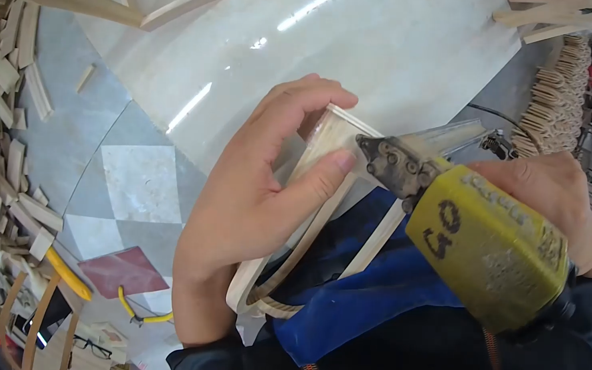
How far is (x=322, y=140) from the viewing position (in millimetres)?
164

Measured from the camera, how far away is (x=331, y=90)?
0.158m

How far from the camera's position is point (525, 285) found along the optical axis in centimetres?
5.8

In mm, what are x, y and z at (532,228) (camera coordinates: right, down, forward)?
(101, 22, 68)

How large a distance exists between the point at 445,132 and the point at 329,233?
21.4cm

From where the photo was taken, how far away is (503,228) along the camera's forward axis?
0.233 feet

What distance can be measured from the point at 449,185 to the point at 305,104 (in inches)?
3.90

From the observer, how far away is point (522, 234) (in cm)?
6.6

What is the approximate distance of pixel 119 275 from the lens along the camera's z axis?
1.018ft

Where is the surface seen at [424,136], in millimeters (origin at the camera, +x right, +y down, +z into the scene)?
(88, -33, 151)

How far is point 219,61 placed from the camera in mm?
226

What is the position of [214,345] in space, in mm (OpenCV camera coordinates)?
(-111, 210, 260)

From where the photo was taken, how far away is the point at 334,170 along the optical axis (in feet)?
0.511

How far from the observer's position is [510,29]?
0.261 meters
